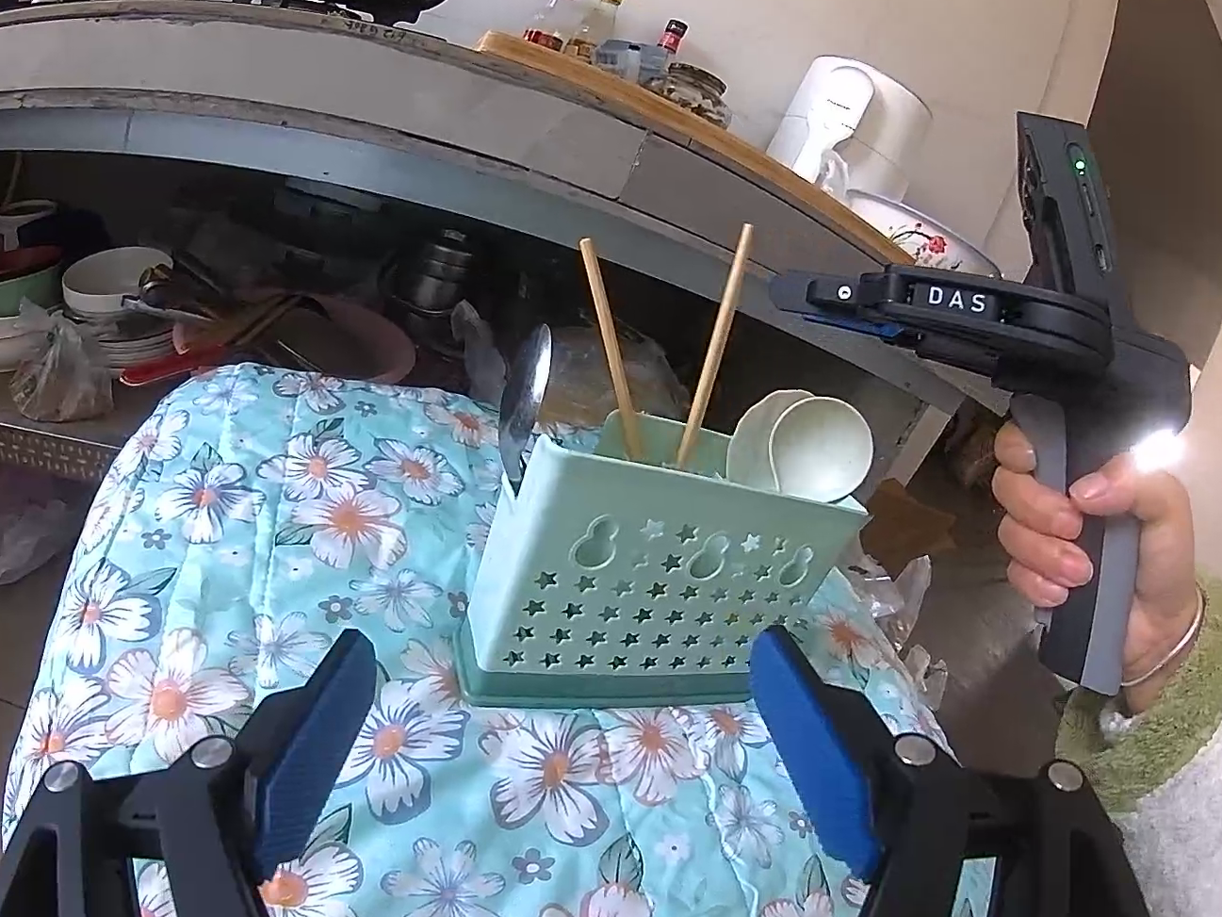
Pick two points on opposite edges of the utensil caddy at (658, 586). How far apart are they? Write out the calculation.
Actual size ≈ 15.6 cm
Opposite edges: (624, 703), (705, 431)
Apparent size = sqrt((705 - 624)^2 + (703 - 431)^2) = 284 px
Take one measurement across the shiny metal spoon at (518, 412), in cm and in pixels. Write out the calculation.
Actual size ≈ 6.7 cm
Opposite edges: (504, 467), (541, 325)
Apparent size = sqrt((541 - 504)^2 + (467 - 325)^2) = 147 px
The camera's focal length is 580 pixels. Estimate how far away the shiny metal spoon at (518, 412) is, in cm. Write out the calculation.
Distance from the camera = focal length * actual size / apparent size = 580 * 6.7 / 147 = 26.4 cm
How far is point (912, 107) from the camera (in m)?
0.614
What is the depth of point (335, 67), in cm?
27.0
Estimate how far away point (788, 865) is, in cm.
24.0
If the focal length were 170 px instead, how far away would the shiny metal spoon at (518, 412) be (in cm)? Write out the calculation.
Distance from the camera = focal length * actual size / apparent size = 170 * 6.7 / 147 = 7.7 cm
